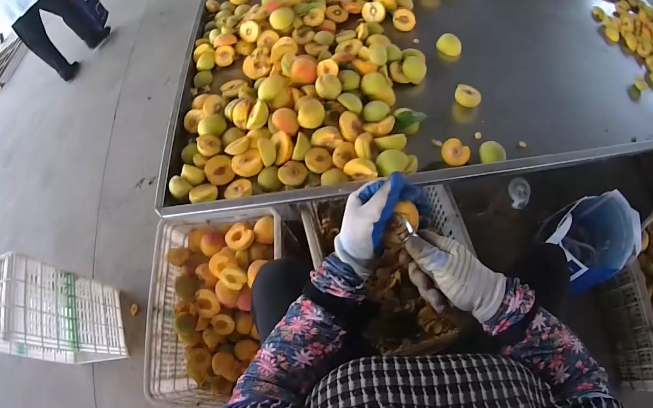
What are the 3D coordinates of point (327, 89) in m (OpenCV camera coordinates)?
(0.007, -0.241, 0.673)

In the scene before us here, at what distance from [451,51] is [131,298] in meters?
1.361

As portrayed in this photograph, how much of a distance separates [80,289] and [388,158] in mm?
1040

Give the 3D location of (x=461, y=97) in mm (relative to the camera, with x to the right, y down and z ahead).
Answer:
(309, -233, 674)

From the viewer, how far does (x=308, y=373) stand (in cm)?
37.6

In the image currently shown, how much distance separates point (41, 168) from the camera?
1.509m

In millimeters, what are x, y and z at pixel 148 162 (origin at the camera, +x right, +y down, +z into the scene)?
(-827, -197, 1391)

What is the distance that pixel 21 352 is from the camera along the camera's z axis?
71.2 centimetres

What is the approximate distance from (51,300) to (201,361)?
0.510 m

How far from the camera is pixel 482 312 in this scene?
35.7 cm

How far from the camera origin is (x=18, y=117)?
1.895 meters

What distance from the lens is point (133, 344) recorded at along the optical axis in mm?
986

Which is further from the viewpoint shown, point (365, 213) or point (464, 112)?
point (464, 112)

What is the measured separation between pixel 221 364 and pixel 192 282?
0.861ft

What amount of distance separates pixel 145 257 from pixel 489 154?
4.009ft

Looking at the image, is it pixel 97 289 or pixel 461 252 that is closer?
pixel 461 252

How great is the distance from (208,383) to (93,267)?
2.671 ft

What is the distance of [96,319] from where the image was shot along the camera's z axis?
0.883 metres

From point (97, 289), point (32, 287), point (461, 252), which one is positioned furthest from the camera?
point (97, 289)

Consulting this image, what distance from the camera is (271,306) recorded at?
20.59 inches

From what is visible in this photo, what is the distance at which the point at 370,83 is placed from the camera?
684 mm

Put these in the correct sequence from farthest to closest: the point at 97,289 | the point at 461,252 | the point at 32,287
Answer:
the point at 97,289 → the point at 32,287 → the point at 461,252
